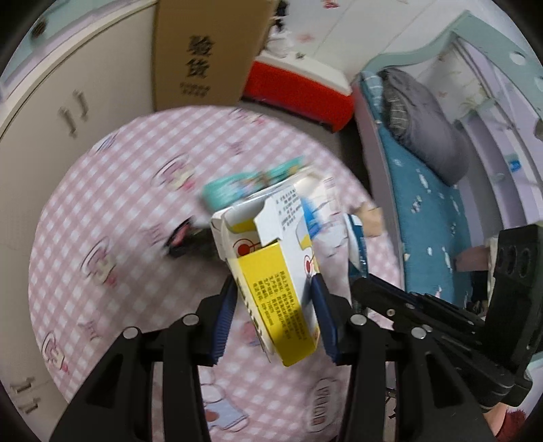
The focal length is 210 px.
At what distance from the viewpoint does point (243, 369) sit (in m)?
0.192

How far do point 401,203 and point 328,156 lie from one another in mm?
717

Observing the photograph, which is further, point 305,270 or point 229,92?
point 229,92

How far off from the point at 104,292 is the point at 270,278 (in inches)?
7.91

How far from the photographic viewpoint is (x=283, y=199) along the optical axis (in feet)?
0.351

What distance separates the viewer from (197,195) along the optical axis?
236mm

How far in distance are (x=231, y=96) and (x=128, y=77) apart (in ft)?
1.649

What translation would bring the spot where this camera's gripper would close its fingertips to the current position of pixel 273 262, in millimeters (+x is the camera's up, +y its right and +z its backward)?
(19, 1, 38)

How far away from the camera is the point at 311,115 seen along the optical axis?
1.298 meters

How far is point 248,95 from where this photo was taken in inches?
45.58

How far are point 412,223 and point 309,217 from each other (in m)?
0.850

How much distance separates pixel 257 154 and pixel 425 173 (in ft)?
4.329

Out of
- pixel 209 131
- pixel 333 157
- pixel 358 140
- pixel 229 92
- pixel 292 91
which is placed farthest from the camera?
pixel 358 140

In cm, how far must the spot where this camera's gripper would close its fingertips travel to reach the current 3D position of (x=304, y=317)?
3.6

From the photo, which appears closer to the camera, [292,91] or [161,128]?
[161,128]

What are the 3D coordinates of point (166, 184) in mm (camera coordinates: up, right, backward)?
(52, -129, -226)

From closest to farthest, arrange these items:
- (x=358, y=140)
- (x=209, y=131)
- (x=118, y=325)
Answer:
1. (x=118, y=325)
2. (x=209, y=131)
3. (x=358, y=140)

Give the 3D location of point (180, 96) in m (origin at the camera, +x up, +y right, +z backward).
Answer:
(0.638, -0.450, -0.797)

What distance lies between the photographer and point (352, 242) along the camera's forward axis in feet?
0.513

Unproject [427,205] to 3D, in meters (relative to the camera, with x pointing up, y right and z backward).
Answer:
(0.126, 0.881, -0.953)

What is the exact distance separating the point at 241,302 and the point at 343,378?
0.184m

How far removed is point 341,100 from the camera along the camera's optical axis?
1.138 m

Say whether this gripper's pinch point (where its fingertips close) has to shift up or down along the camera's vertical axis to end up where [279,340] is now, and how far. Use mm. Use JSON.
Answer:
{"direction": "down", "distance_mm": 24}

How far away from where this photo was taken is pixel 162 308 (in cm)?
18.5

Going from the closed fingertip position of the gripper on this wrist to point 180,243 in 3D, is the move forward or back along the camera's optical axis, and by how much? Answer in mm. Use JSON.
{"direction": "forward", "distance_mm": 66}

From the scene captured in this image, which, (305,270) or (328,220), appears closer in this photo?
(305,270)

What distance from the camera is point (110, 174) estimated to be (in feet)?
0.657
